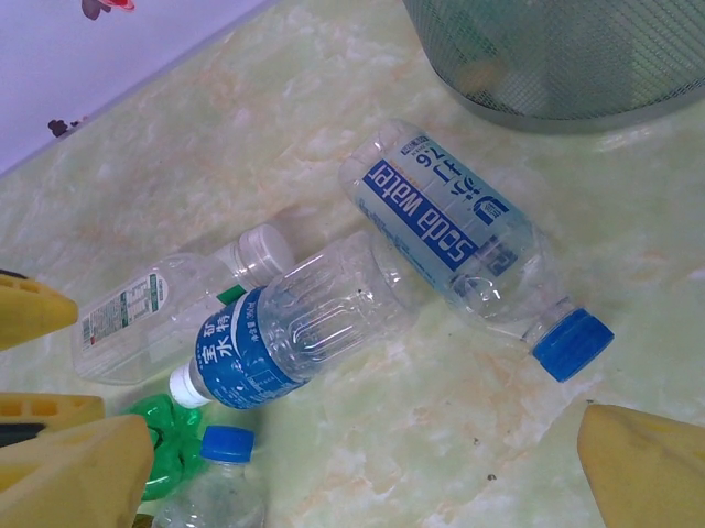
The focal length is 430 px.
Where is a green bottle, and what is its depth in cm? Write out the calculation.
Position in the image: (172, 424)
Edges: (158, 394), (178, 484)
Apparent size = √((178 - 158)² + (484 - 394)²) = 92 px
Physical size ≈ 5.6 cm
Distance = focal length × physical size / apparent size = 430 × 5.6 / 92 = 26.2 cm
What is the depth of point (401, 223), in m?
0.22
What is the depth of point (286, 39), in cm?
39.0
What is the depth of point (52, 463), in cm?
7.0
